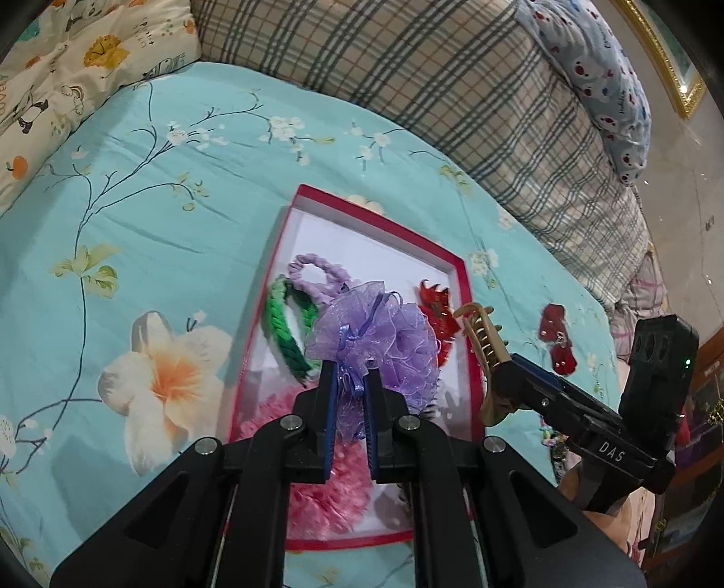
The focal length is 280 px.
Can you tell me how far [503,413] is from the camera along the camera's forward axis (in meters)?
0.16

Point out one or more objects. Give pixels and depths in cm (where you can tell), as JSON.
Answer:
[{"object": "red clip", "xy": [436, 311], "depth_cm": 27.2}, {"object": "flowered turquoise bedspread", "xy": [148, 217], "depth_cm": 19.0}, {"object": "green braided hair tie", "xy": [288, 326]}, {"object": "shallow red box", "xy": [466, 289], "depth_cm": 30.2}, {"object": "plaid quilt", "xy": [453, 90], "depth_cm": 31.7}, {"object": "lilac scrunchie", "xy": [316, 271], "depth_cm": 23.7}]

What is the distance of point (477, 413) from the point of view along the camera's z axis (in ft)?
0.76

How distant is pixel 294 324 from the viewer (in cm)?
21.1

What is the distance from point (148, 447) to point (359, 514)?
0.445 feet

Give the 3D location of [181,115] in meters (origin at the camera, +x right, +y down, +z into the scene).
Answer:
(-0.196, -0.213, 0.233)

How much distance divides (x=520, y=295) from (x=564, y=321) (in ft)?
0.47

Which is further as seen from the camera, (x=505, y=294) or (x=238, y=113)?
(x=505, y=294)

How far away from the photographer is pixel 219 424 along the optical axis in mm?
151

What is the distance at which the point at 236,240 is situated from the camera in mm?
223

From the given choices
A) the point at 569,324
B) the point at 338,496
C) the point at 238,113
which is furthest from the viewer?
the point at 569,324

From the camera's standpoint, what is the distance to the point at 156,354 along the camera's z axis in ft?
0.50

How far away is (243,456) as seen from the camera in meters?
0.07

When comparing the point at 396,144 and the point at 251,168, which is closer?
the point at 251,168

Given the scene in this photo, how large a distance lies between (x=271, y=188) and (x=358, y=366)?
219 millimetres

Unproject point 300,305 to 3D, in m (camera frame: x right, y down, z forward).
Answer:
(-0.037, 0.007, 0.214)

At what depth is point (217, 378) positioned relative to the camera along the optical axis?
166mm

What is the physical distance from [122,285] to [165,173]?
0.13 metres
